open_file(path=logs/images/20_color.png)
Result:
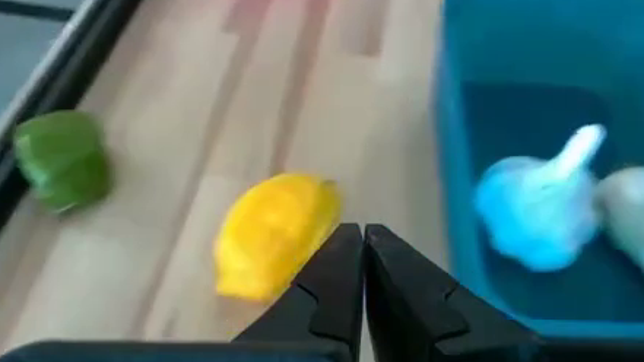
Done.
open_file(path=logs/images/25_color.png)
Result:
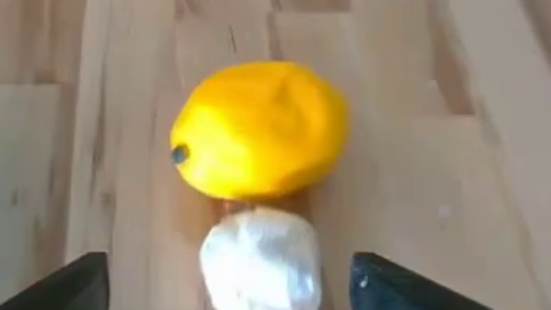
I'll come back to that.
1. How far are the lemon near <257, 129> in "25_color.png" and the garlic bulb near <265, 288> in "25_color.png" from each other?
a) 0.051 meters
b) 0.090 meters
a
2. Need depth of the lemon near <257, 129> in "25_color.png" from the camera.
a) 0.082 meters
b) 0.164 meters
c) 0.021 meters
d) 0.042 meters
b
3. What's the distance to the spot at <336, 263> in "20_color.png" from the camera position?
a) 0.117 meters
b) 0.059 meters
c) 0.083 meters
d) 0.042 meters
c
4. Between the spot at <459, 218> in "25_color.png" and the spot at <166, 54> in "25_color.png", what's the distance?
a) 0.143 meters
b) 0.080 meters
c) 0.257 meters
a
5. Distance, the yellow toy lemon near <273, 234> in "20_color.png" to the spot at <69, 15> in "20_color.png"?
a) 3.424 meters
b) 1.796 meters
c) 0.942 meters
b
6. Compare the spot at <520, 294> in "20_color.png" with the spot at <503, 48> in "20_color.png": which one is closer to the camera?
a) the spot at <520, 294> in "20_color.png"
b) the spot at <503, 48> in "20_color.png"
a
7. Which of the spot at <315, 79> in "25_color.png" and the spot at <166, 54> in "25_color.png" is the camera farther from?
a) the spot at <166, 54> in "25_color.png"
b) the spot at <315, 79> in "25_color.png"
a
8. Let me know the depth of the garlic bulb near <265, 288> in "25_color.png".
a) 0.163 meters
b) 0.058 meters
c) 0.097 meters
a
